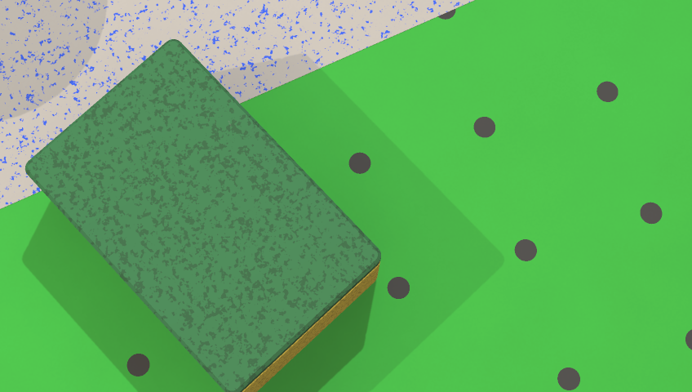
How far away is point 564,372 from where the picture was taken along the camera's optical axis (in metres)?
0.387

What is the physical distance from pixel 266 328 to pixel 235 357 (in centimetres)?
1.2

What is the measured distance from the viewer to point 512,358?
1.272 ft

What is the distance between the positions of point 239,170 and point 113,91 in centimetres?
4.4

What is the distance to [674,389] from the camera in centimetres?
38.6

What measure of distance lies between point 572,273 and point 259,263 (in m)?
0.103

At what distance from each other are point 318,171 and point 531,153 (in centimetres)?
6.9

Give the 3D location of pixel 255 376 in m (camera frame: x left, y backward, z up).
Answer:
(0.025, -0.349, -0.050)

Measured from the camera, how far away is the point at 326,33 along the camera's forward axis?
1.346 ft

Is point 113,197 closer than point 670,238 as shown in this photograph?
Yes

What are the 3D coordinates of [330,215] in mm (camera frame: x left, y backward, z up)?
(5, -358, -5)

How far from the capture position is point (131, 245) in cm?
35.6

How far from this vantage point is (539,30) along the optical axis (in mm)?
411

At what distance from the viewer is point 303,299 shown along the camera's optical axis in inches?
13.88

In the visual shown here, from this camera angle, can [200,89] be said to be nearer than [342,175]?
Yes

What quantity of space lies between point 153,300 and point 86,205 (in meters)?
0.034

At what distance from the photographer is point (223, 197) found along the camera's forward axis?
1.178 feet

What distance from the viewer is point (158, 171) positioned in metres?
0.361

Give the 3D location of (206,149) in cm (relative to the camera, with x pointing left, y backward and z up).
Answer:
(4.0, -36.2, 1.3)
